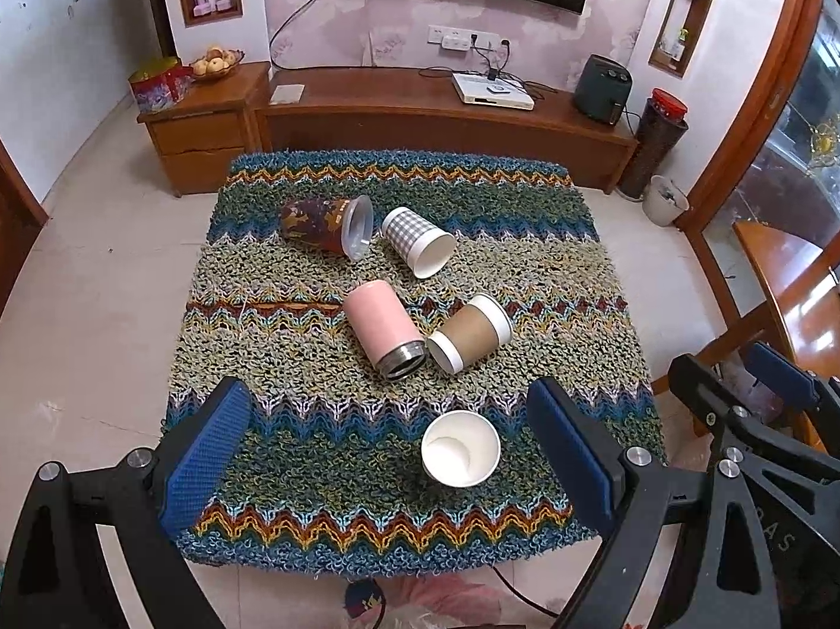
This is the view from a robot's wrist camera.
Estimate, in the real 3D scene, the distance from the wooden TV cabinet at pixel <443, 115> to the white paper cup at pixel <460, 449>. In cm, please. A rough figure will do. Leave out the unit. 128
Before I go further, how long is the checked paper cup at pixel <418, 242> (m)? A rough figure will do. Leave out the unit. 0.10
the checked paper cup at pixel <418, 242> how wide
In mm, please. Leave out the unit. 58
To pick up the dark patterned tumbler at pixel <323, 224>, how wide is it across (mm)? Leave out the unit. 68
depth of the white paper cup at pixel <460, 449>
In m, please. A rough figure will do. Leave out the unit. 0.30
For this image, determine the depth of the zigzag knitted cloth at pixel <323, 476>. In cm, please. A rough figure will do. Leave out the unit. 34
